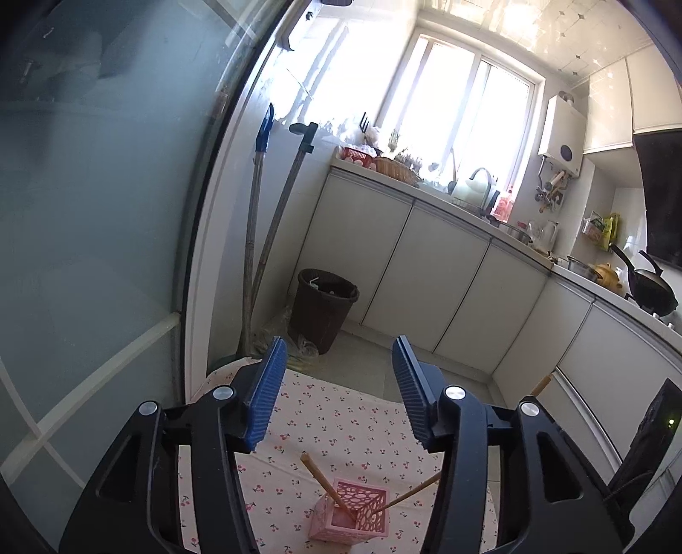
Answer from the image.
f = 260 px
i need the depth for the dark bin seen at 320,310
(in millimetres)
Close to 988 millimetres.
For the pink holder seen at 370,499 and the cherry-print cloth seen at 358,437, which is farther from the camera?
The cherry-print cloth is the more distant one.
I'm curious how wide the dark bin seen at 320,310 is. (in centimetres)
About 21.1 centimetres.
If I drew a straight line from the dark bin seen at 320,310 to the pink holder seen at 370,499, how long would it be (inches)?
Close to 30.0 inches.
